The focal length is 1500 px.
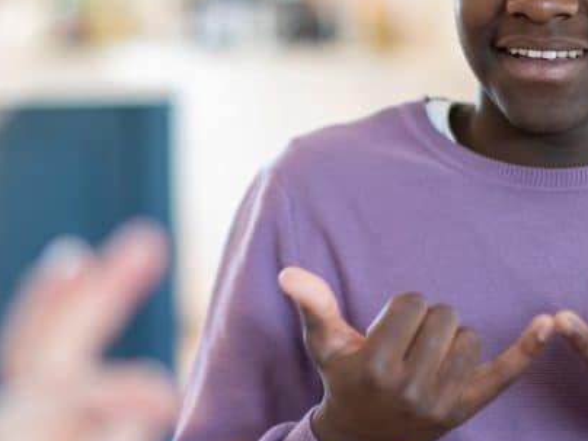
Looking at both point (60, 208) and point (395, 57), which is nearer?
point (60, 208)

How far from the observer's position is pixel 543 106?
1.17m

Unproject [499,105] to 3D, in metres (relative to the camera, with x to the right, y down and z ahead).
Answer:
(0.16, -0.09, 1.19)

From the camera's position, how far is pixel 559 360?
1.14m

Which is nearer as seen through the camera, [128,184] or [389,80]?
[128,184]

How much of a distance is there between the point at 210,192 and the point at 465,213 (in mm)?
3441

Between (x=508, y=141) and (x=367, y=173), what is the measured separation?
12cm

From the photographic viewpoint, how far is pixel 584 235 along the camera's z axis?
3.82 ft

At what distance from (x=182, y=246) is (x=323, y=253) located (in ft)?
9.55

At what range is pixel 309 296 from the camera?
903 millimetres

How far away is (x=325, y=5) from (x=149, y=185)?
2357 mm

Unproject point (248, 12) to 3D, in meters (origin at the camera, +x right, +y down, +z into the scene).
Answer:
(-0.16, -0.71, 5.10)

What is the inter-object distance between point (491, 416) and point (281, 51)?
3.64 meters

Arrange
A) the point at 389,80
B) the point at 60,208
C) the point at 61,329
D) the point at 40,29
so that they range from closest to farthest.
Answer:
the point at 61,329 < the point at 60,208 < the point at 389,80 < the point at 40,29

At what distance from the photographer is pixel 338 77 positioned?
410 cm

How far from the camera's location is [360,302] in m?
1.15

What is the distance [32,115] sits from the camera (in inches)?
105

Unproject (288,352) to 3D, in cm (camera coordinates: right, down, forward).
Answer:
(0, 10, 116)

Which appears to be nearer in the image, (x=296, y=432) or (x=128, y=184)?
(x=296, y=432)

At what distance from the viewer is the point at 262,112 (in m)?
4.38

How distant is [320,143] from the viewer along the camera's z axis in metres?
1.23

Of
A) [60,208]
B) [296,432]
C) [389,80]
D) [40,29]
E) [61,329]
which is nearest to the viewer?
[61,329]

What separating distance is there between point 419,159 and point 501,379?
335 mm
